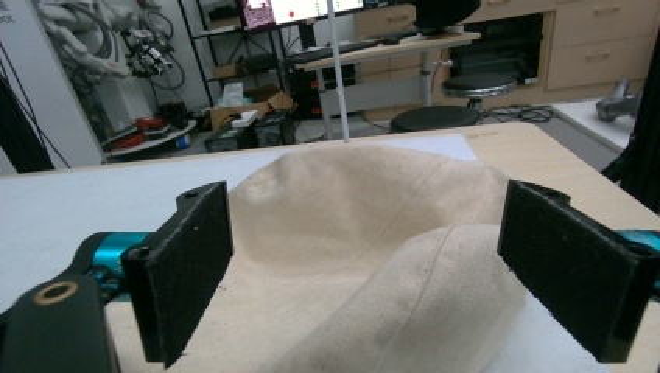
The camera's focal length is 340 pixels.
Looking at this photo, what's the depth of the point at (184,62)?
around 10.1 ft

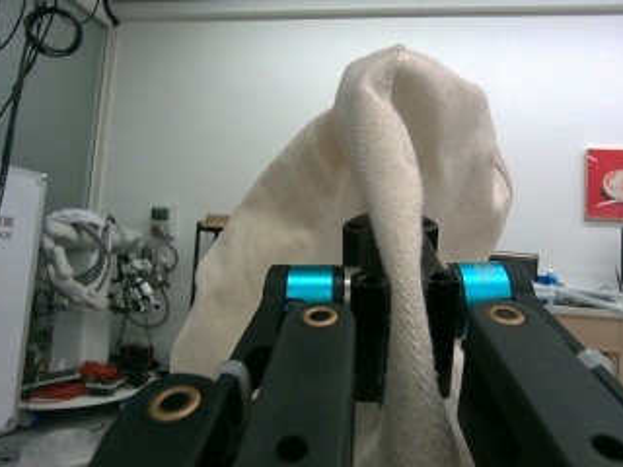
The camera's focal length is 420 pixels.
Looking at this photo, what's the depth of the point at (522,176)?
around 9.2 ft

